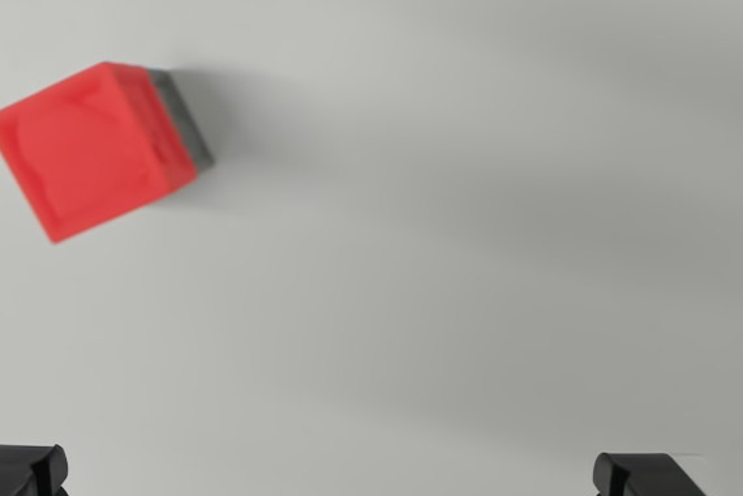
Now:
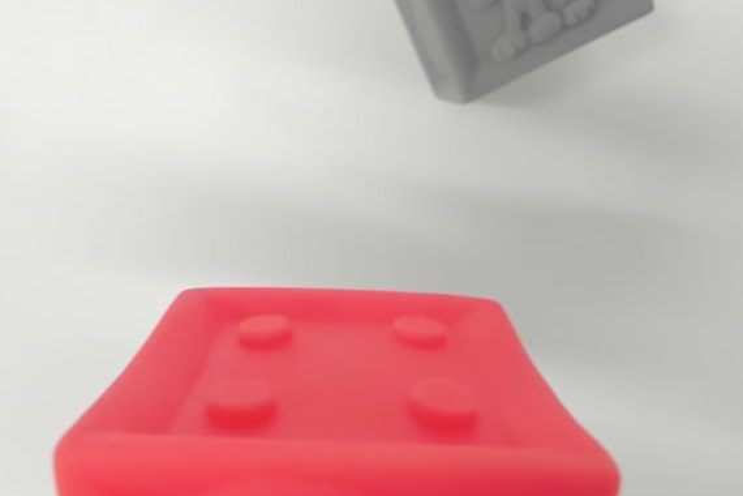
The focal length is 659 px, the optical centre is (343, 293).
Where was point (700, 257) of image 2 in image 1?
[307, 304]
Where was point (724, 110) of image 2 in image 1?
[306, 215]
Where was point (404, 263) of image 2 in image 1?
[120, 306]
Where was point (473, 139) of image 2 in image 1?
[154, 230]
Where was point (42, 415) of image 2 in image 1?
out of view
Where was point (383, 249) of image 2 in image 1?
[105, 298]
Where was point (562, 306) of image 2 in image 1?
[225, 334]
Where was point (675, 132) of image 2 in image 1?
[279, 228]
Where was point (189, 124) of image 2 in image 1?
out of view
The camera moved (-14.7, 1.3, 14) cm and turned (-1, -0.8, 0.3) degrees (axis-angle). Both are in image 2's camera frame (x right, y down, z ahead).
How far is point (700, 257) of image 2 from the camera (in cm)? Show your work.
Match in image 1: (307, 304)
Lens distortion: small
Corrected for the turn = (307, 304) rotated by (1, 0.8, -0.3) degrees = (316, 293)
Parallax in x = 316 − 700 = -384 px
Pixels from centre = 316 − 343 = -27 px
Depth = (focal length × move right − pixels from centre × move ahead) ÷ parallax = (659 × (-14.7) − (-27) × 14) ÷ (-384) = (-9687.3 − (-378)) ÷ (-384) = -9309.3 ÷ (-384) = 24.2 cm
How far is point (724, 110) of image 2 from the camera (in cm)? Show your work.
Match in image 1: (306, 215)
Lens distortion: small
Corrected for the turn = (306, 215) rotated by (1, 0.8, -0.3) degrees = (315, 204)
Parallax in x = 315 − 724 = -409 px
Pixels from centre = 315 − 343 = -28 px
Depth = (focal length × move right − pixels from centre × move ahead) ÷ parallax = (659 × (-14.7) − (-28) × 14) ÷ (-409) = (-9687.3 − (-392)) ÷ (-409) = -9295.3 ÷ (-409) = 22.7 cm
